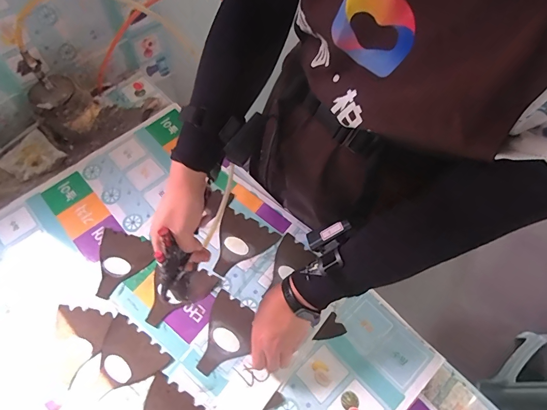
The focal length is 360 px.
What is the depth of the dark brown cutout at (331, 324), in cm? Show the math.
Endpoints: (313, 340), (339, 322)
Physical span ≈ 5.5 cm
Apparent span = √((339 - 313)² + (340 - 322)²) = 32 px
Depth = focal length × physical span / apparent span = 360 × 5.5 / 32 = 61.9 cm
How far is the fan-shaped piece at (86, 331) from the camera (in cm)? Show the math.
Endpoints: (68, 306), (69, 388)
Physical span ≈ 13.8 cm
Apparent span = √((69 - 68)² + (388 - 306)²) = 82 px
Depth = focal length × physical span / apparent span = 360 × 13.8 / 82 = 60.6 cm
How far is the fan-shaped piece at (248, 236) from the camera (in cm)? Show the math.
Endpoints: (252, 218), (223, 277)
Physical span ≈ 12.4 cm
Apparent span = √((252 - 223)² + (277 - 218)²) = 66 px
Depth = focal length × physical span / apparent span = 360 × 12.4 / 66 = 67.6 cm
